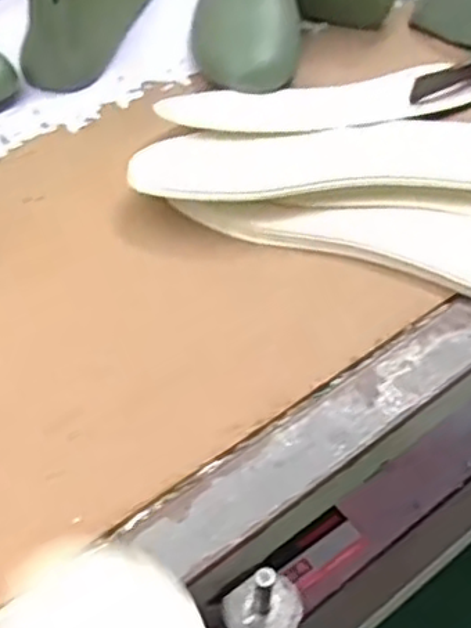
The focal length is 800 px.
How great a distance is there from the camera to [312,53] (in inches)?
25.67

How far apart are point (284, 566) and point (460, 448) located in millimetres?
237

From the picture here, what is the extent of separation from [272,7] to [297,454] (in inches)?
14.72

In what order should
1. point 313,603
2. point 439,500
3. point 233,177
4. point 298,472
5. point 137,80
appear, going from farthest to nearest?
point 439,500 > point 313,603 > point 137,80 > point 233,177 > point 298,472

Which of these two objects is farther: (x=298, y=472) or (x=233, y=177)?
(x=233, y=177)

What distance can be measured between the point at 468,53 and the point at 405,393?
330mm

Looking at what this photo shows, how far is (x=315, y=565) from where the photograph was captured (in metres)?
0.754

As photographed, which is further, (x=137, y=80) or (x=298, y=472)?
(x=137, y=80)

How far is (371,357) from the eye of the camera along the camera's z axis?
0.447 meters

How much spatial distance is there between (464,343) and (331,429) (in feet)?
0.336

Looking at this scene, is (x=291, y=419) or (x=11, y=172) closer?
(x=291, y=419)

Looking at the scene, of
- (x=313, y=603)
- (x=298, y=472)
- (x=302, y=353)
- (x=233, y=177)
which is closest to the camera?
(x=298, y=472)

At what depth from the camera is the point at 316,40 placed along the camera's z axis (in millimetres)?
661

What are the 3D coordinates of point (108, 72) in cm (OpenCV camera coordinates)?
(-9.6, -18.2, 61.9)

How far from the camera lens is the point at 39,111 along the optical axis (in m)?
0.585

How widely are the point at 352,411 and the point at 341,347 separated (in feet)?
0.140

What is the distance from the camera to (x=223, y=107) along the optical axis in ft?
1.818

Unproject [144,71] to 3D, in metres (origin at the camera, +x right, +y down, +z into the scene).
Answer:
(-0.069, -0.183, 0.619)

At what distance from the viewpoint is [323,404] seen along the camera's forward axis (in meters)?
0.419

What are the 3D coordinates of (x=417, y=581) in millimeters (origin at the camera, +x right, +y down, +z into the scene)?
(182, 268, 786)

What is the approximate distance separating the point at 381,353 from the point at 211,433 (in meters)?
0.110

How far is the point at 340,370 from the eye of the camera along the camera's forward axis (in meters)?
0.441

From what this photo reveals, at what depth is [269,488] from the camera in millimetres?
383
